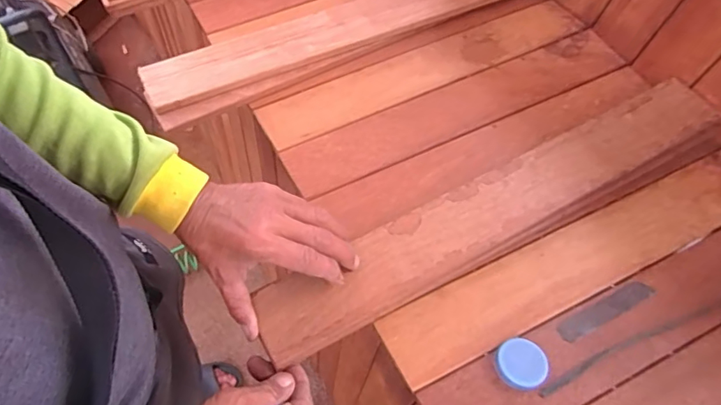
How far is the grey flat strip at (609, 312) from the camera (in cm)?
42.7
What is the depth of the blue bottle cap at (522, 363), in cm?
40.0
